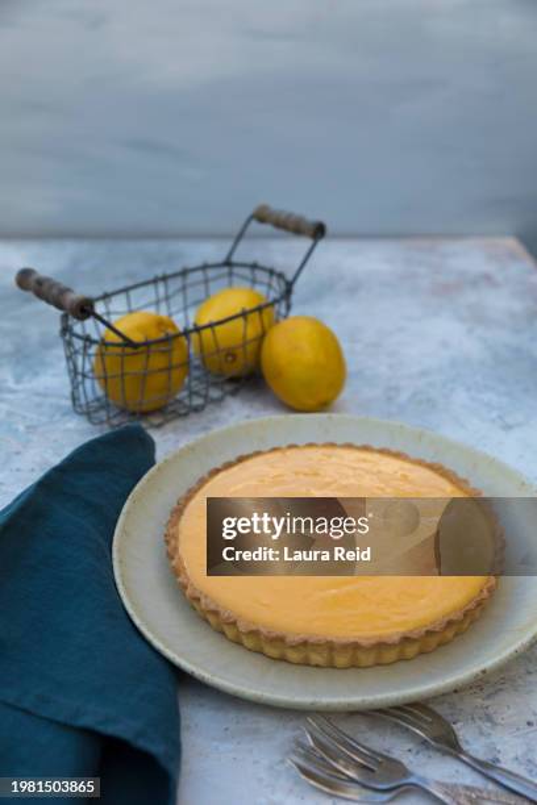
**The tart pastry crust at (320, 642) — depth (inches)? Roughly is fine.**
Somewhere near 31 in.

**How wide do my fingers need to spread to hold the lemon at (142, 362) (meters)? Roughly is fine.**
I'd say 0.08 m.

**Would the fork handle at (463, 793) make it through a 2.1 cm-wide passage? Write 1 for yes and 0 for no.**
1

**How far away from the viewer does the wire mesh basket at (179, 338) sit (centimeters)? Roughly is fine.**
113 cm or so.

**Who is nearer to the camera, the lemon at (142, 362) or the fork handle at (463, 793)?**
The fork handle.

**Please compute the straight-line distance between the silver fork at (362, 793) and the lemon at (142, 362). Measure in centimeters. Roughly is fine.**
About 48 cm, straight-line.

